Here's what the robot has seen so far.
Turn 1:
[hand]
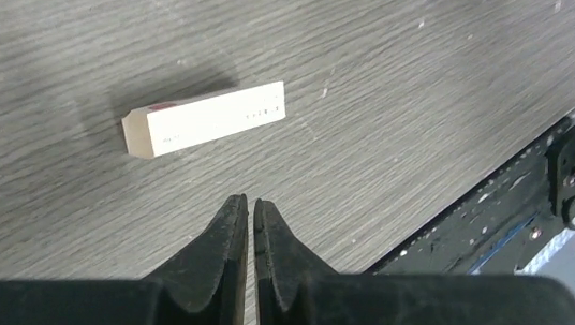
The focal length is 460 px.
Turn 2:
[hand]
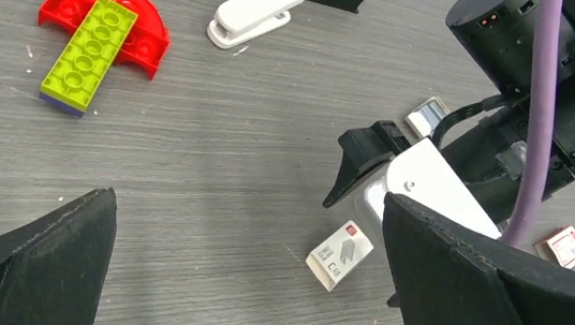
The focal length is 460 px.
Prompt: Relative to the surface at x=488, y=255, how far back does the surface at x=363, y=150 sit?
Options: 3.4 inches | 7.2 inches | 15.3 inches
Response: 7.2 inches

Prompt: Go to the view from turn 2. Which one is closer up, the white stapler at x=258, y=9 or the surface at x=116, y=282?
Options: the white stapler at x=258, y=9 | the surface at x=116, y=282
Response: the surface at x=116, y=282

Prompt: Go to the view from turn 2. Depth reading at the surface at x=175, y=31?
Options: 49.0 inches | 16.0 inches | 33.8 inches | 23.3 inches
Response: 16.0 inches

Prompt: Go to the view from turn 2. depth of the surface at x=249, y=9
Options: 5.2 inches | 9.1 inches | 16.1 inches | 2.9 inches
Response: 16.1 inches

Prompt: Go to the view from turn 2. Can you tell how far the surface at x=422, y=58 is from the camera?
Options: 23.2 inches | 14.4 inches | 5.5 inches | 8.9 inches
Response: 23.2 inches

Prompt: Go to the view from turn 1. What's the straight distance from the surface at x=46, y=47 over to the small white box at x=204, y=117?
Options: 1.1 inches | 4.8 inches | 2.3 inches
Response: 2.3 inches

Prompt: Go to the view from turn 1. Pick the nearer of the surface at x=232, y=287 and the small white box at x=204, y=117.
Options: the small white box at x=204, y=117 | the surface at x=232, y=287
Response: the surface at x=232, y=287

